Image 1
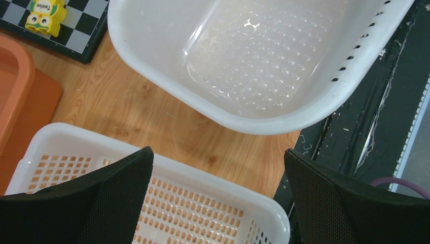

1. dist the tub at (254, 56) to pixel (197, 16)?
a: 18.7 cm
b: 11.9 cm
b
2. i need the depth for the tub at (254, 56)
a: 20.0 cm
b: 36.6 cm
b
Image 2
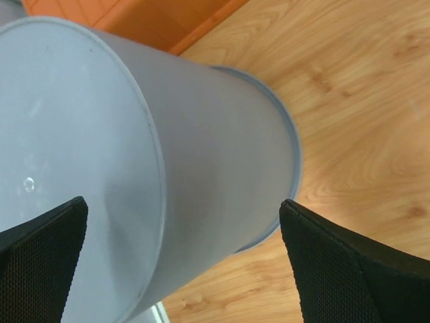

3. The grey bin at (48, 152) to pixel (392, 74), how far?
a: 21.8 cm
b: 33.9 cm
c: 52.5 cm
b
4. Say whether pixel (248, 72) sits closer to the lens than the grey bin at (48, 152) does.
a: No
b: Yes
a
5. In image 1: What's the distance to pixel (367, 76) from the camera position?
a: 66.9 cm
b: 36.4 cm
b
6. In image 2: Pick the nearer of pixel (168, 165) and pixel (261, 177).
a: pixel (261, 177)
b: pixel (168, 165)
b
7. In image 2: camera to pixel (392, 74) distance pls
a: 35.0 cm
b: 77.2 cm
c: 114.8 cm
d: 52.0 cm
a
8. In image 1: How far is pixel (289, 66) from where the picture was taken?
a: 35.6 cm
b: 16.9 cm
a
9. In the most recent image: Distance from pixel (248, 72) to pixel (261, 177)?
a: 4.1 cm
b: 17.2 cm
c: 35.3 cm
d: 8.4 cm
b
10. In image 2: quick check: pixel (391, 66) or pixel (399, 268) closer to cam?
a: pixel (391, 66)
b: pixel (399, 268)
b
